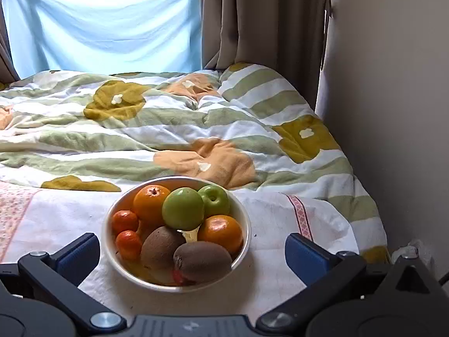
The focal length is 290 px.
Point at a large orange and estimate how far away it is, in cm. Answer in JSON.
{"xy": [223, 230], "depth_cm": 35.2}
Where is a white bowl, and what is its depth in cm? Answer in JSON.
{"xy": [106, 234], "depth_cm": 36.9}
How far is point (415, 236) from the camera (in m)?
0.667
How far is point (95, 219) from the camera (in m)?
0.431
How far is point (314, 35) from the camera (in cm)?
120.6
